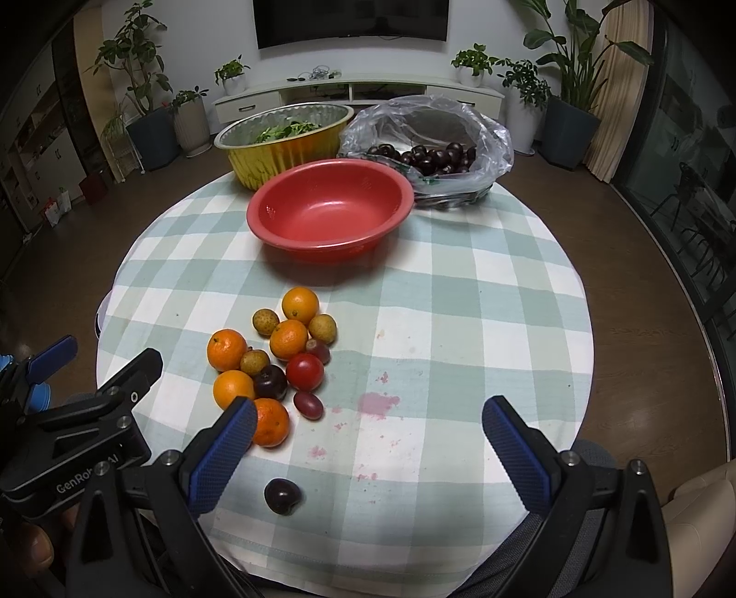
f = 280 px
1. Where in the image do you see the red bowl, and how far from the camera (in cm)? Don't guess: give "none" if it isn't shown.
<329, 207>, 38cm
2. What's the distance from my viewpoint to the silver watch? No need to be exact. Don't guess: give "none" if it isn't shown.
none
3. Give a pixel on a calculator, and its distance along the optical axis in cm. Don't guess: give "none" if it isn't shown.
none
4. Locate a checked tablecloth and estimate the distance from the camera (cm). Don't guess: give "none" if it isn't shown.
<460, 322>, 27cm
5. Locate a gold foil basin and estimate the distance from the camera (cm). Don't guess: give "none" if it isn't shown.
<285, 143>, 33cm
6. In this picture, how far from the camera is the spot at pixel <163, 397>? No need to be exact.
Roughly 23cm
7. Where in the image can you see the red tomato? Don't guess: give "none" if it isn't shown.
<305, 371>
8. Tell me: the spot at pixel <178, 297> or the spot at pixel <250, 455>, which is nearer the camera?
The spot at pixel <250, 455>
